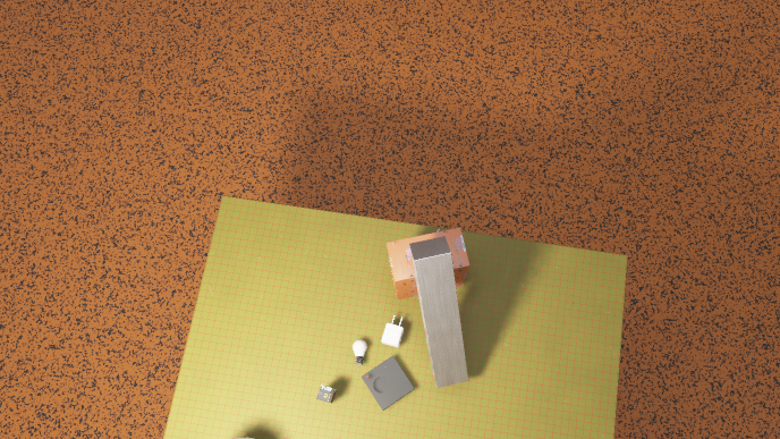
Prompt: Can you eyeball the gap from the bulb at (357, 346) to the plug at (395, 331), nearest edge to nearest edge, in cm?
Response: 2.4 centimetres

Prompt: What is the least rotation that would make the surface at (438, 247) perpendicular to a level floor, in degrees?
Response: 49 degrees

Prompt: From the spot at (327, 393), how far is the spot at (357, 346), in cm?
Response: 9.3 centimetres

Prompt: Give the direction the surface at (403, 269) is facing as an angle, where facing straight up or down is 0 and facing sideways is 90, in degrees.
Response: 0 degrees

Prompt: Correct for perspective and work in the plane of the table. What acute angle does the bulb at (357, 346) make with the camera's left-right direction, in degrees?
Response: 88 degrees

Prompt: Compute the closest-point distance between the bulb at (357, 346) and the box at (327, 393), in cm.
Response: 5.0 centimetres

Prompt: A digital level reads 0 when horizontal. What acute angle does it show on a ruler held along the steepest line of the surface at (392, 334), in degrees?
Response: 1 degree

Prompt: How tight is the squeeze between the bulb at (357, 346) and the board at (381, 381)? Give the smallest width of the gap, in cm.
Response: 1.4 centimetres

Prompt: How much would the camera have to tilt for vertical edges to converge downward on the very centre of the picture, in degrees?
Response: 18 degrees

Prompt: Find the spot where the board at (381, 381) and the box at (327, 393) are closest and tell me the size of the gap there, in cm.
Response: 4.5 centimetres

